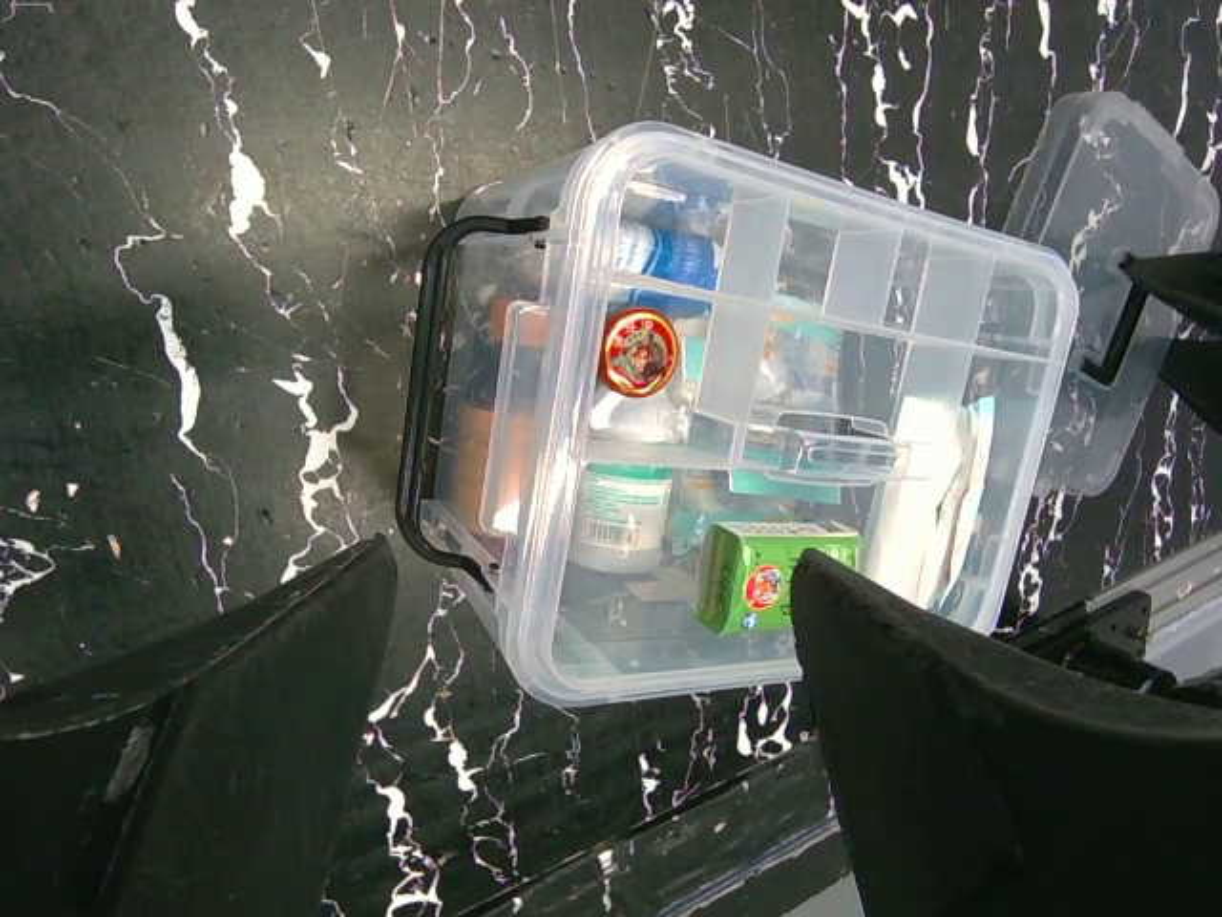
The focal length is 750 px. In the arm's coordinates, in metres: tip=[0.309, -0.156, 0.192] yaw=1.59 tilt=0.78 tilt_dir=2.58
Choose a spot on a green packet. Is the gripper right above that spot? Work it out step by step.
Green packet: at (749, 558)
Spot straight below the gripper: (487, 487)
Gap right in the picture ≈ 0.081 m
Gap up in the picture ≈ -0.032 m
Picture right, in the arm's axes = (cos(yaw), sin(yaw)) = (cos(1.59), sin(1.59)) = (-0.019, 1.000)
Picture up, in the arm's axes = (-sin(yaw), cos(yaw)) = (-1.000, -0.019)
Move = gap right × picture right + gap up × picture up = 0.081 × (-0.019, 1.000) + (-0.032) × (-1.000, -0.019) = (0.030, 0.082) m
New position = tip + move = (0.309, -0.156) + (0.030, 0.082) = (0.339, -0.074) m
Distance to move = √(0.030² + 0.082²) = 0.087 m
Lined up (within 0.02 m)? 0.087 ≥ 0.02, so no
